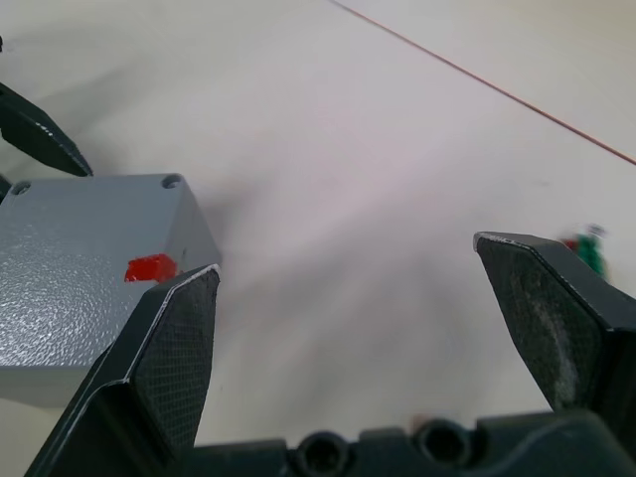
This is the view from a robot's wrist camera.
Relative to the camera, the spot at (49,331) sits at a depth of 0.115 metres.
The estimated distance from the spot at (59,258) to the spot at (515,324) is 0.138 metres.
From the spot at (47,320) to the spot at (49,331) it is 0.004 metres.
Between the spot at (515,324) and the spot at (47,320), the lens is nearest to the spot at (515,324).
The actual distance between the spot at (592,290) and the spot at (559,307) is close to 0.006 metres.
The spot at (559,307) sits 0.068 metres from the camera.
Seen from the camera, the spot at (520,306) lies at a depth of 0.082 metres.
